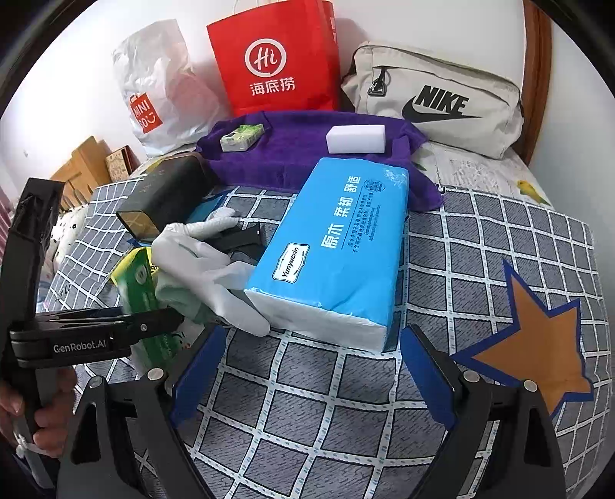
- Determine the distance from the spot at (344, 280) to the spot at (439, 152). Use cm. Round it. Say it as you would aloud.
- thirty-two centimetres
- Along the viewing direction, how far away is the spot at (217, 129)? Use cm. Round it. Say it as you would aloud.
- thirty-seven centimetres
- How much is the distance from the spot at (217, 129) to the spot at (151, 358)? Use cm. Round it. Say it as you would aloud.
- forty-one centimetres
- Let me know the depth of the spot at (161, 337). Use cm. Round it. Say it as you would aloud.
- fifteen centimetres
- Which has the lower depth value, the spot at (439, 152) or the spot at (151, 358)?
- the spot at (151, 358)
- How far does the spot at (344, 280) lie from the point of view of this shot? Use cm. Round it. Say it as you would aloud.
- thirteen centimetres
- Give me the range from the camera to the spot at (283, 370). Use cm. Round it. Say it as you would aloud.
- fifteen centimetres
- Tell me how far it is between the spot at (161, 337) and the spot at (283, 370). Use cm. Round it. Say it as you would aloud.
- ten centimetres
